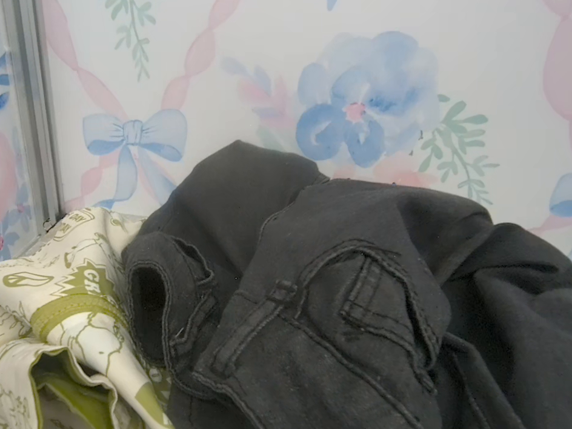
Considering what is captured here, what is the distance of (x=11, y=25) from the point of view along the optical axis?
0.434m

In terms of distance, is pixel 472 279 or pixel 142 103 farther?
pixel 142 103

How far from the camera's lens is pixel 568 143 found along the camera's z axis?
21.57 inches

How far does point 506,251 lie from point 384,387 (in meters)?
0.177

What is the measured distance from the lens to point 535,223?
0.577 meters

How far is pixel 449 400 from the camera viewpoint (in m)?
0.204

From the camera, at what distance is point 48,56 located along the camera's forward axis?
47.9 centimetres

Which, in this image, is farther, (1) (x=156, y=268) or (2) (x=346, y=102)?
(2) (x=346, y=102)

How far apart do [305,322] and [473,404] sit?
7.4 cm

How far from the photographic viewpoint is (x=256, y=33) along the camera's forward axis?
1.607 feet

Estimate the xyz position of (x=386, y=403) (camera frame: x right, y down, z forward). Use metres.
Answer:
(0.036, 0.068, 0.162)

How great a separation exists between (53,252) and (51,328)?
0.281ft

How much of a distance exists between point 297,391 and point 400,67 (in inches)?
16.41

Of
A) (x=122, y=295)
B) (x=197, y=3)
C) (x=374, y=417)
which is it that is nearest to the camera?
(x=374, y=417)

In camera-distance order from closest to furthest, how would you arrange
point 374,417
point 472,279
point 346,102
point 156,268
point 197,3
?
point 374,417 < point 156,268 < point 472,279 < point 197,3 < point 346,102

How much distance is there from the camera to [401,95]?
52.1 cm

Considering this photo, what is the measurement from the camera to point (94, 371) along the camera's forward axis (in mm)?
174

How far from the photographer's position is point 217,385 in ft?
0.543

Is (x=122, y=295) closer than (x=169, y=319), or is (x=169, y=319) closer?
(x=169, y=319)

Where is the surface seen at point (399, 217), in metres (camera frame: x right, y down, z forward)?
(0.056, 0.004, 0.240)

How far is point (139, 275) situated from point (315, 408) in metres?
0.112

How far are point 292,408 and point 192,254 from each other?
163 mm

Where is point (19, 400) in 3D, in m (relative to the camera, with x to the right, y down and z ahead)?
(-0.109, 0.072, 0.140)
